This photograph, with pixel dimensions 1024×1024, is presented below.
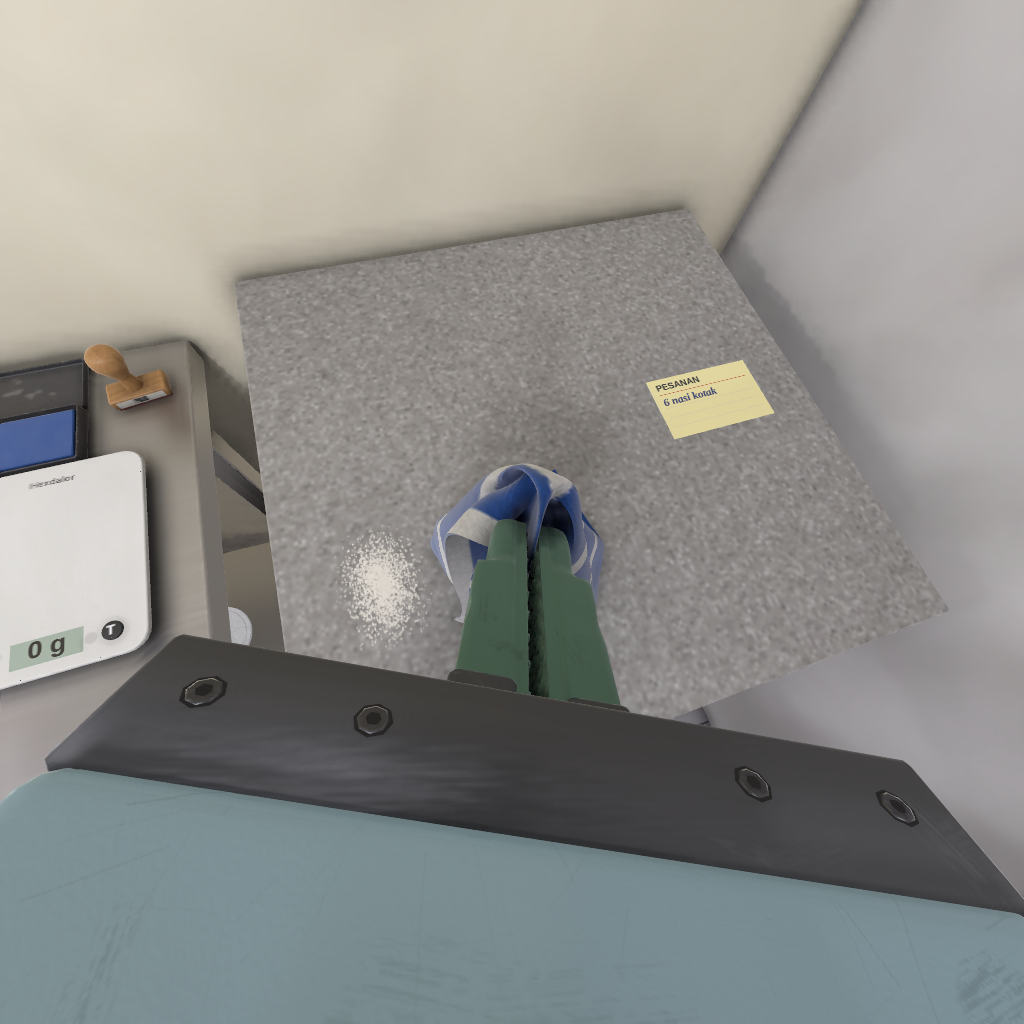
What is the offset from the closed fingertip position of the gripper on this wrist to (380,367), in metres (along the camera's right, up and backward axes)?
(-0.148, 0.170, -0.327)

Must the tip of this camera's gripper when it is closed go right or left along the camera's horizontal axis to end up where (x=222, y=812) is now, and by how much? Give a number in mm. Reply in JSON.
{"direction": "left", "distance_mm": 33}

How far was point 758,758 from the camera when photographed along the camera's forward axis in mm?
62

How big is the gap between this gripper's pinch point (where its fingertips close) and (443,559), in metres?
0.19

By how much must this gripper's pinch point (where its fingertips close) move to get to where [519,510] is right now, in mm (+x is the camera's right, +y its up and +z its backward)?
(-2, 13, 1)

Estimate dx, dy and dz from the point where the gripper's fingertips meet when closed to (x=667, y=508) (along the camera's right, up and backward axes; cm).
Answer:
(15.2, 1.6, -28.9)

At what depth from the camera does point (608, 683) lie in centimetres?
8.7

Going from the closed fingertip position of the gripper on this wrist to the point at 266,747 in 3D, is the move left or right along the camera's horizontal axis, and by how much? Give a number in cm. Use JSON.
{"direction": "left", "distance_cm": 3.2}

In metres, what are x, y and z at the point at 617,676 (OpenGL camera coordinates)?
(0.091, -0.142, -0.380)

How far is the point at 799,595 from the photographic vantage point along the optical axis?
41.8 centimetres

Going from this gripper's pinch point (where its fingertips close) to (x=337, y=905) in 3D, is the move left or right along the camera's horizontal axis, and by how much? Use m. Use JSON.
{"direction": "left", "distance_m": 0.020}

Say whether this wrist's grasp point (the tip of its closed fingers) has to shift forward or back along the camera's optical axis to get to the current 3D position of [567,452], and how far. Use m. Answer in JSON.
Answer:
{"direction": "forward", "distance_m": 0.305}

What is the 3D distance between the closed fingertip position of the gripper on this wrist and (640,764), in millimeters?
98

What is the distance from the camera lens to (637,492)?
0.45m

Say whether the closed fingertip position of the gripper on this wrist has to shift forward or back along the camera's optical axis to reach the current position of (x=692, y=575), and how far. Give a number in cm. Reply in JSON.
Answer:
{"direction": "forward", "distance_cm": 26.6}

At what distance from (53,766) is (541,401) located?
0.46 m

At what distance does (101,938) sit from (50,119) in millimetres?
579

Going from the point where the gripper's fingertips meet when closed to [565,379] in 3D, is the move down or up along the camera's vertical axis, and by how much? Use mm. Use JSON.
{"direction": "up", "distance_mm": 161}

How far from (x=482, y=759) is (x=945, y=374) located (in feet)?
2.14

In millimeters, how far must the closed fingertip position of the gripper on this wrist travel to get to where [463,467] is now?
300
